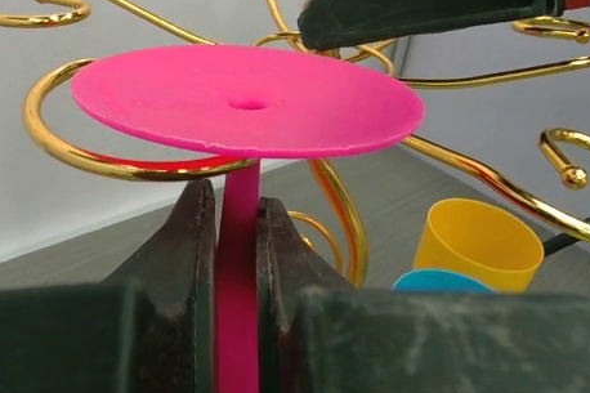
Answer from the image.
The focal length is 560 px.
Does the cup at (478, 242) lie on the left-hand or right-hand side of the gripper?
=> Right.
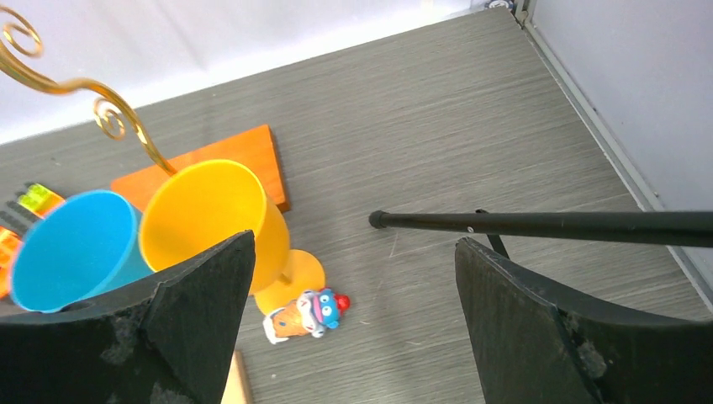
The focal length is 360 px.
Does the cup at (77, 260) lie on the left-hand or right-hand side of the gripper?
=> Left.
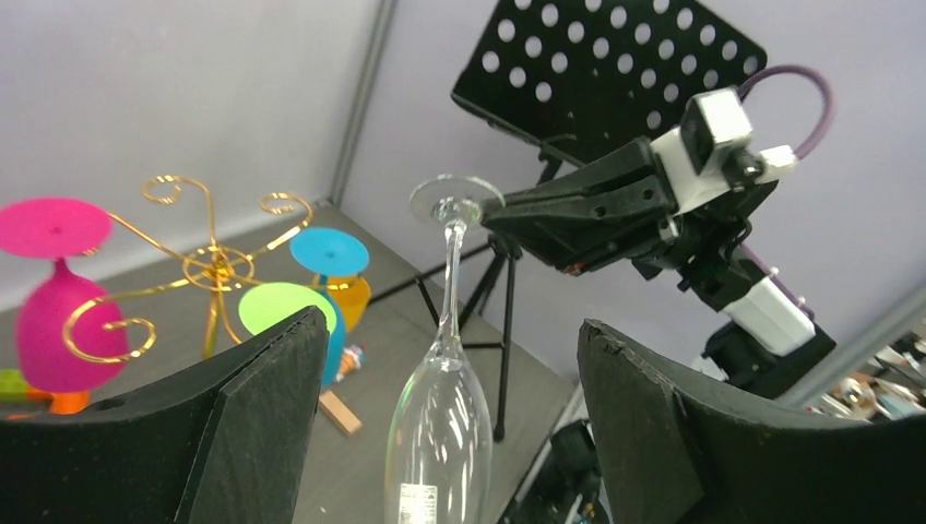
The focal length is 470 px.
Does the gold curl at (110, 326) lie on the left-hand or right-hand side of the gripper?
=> Left.
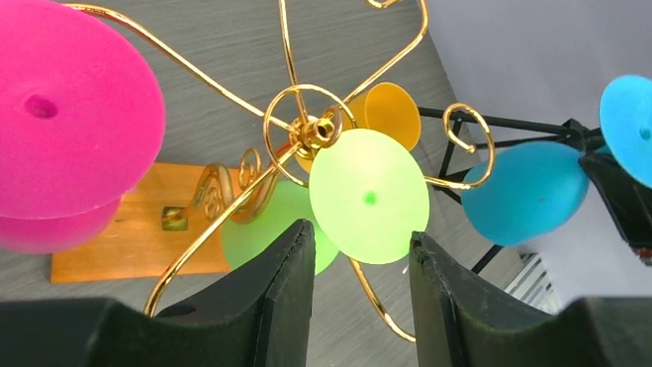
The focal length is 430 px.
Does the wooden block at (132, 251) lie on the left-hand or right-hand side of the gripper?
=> Left.
